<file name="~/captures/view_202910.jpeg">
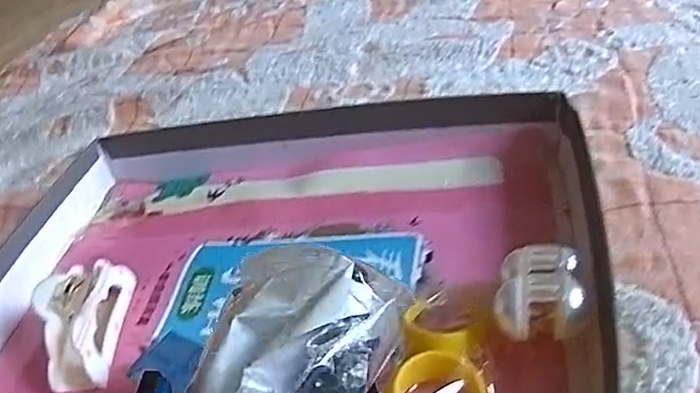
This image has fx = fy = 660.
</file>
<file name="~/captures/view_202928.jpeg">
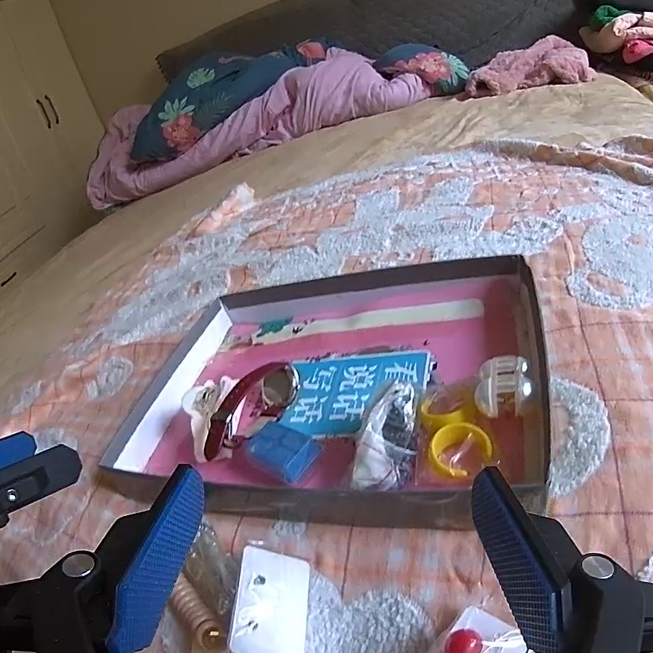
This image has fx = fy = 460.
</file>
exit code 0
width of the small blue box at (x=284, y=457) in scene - 3.2 cm.
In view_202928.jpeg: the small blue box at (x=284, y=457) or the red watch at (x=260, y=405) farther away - The red watch.
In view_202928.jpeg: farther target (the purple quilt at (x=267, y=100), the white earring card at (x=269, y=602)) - The purple quilt.
